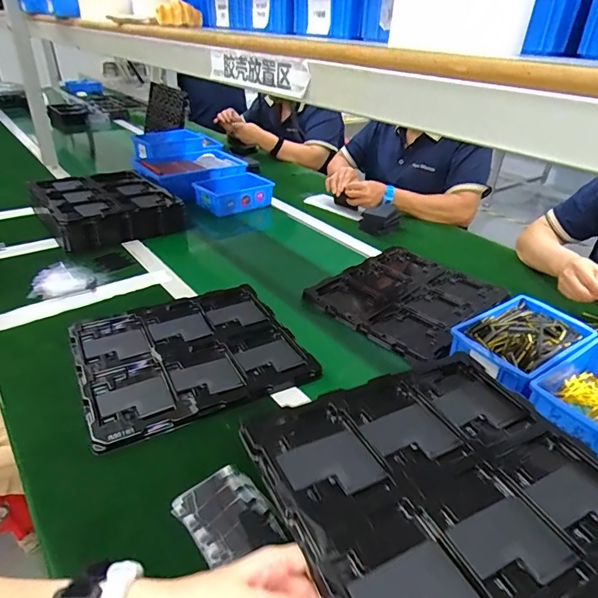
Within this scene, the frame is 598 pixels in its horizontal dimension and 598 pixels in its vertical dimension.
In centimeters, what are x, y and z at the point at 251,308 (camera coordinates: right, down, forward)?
(-8.7, 1.7, 80.1)

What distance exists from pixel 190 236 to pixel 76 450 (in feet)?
2.10

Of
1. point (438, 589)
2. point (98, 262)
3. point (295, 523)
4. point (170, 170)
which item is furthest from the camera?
point (170, 170)

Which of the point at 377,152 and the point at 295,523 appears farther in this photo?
the point at 377,152

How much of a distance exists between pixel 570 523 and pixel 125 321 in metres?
0.67

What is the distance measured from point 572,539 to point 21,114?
8.467ft

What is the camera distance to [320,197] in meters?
1.34

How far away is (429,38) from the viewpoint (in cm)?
40.4

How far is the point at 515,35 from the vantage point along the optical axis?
377 millimetres

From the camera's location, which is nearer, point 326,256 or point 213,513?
point 213,513

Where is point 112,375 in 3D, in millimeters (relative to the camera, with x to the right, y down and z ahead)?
(-273, 113, 644)

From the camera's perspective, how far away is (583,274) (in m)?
0.81

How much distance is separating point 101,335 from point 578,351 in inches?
29.31

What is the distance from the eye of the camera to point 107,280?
2.876 feet

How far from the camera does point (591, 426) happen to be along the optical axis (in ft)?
1.81

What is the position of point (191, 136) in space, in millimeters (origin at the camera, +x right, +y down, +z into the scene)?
(-345, -524, 1412)

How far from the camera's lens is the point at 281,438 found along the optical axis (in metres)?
0.46

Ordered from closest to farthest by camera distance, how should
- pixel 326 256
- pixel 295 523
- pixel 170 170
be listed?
pixel 295 523 < pixel 170 170 < pixel 326 256

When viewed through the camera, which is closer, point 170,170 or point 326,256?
point 170,170

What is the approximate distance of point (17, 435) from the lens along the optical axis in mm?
545

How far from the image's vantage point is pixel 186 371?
0.66m

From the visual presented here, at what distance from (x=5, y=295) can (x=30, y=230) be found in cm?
20.2

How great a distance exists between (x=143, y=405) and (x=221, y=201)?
0.73 metres
